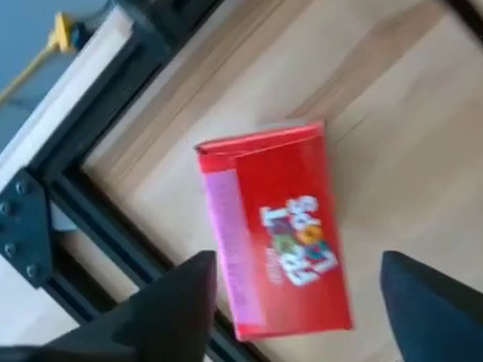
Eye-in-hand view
the red cereal box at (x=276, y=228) fingertip range (cm) = 2
